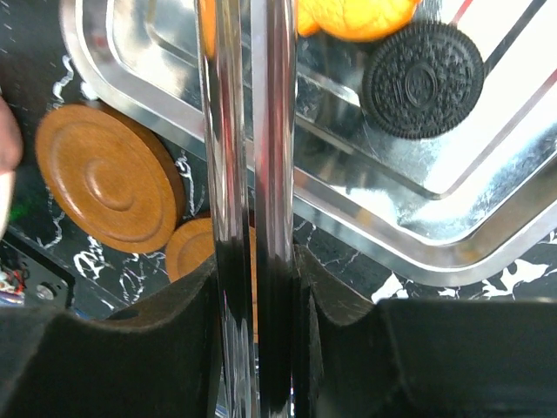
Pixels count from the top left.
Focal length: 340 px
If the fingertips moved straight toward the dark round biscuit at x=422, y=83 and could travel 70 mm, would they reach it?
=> no
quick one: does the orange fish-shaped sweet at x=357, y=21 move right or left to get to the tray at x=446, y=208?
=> right
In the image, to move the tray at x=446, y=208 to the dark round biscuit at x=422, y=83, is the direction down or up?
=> up
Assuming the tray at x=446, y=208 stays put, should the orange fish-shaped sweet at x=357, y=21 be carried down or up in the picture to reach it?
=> down
